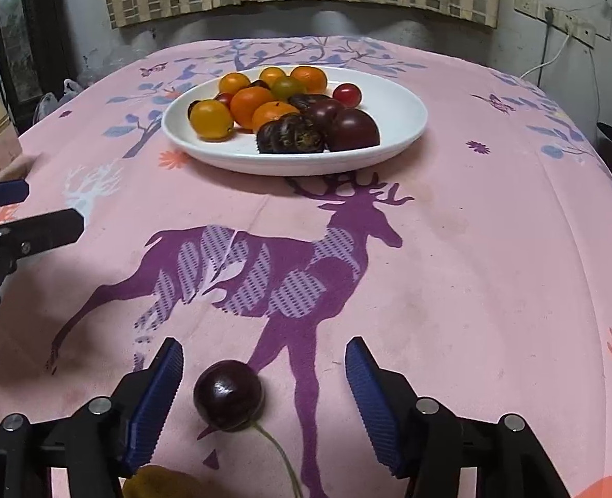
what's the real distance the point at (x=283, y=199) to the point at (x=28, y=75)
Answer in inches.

Straight line: 70.3 inches.

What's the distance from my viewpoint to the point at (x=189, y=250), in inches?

Looks like 7.5 inches.

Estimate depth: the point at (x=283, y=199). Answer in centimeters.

Maybe 22.3 centimeters.

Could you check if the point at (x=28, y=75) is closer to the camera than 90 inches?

Yes

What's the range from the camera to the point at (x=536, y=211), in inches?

Its depth is about 8.3 inches.

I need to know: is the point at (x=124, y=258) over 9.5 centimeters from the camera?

Yes

